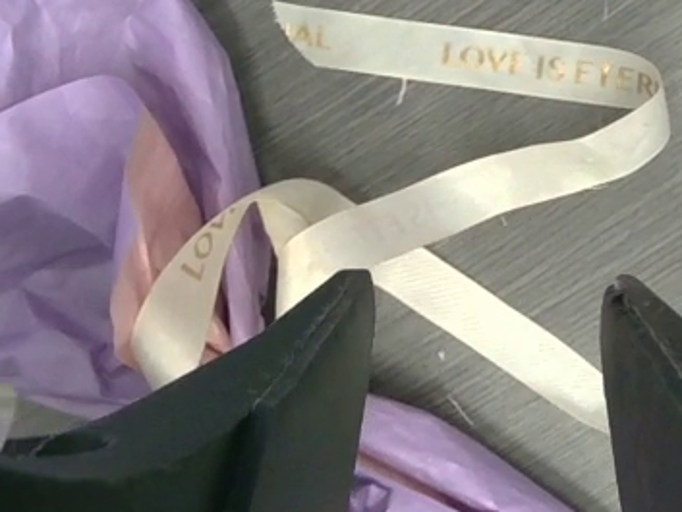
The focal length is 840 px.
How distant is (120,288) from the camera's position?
28.2 centimetres

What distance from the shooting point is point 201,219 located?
318mm

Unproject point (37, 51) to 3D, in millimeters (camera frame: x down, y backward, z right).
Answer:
(-73, -312, -104)

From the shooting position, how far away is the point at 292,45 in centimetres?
35.3

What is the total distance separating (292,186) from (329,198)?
0.017 meters

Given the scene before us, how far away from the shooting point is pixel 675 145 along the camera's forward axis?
1.049ft

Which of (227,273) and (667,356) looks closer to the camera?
(667,356)

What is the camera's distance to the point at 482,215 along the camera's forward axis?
0.342 meters

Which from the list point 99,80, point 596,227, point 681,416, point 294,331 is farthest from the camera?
point 596,227

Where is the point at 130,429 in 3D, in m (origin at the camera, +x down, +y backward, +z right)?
(0.016, -0.086, -0.019)

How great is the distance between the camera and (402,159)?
1.143 feet

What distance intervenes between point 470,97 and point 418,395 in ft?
0.420

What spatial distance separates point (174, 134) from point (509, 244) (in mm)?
137

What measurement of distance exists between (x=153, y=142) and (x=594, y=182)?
0.168 meters

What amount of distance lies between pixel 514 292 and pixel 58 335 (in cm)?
17.5

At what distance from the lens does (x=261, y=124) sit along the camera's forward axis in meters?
0.361

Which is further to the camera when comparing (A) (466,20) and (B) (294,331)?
(A) (466,20)

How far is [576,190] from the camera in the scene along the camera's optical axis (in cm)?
33.1

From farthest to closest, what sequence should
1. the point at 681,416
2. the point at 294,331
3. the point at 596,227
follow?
the point at 596,227, the point at 294,331, the point at 681,416

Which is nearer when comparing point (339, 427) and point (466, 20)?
point (339, 427)

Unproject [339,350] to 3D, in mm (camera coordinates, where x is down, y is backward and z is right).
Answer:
(13, -121, 0)

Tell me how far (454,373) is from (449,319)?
23mm

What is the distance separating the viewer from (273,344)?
112 mm
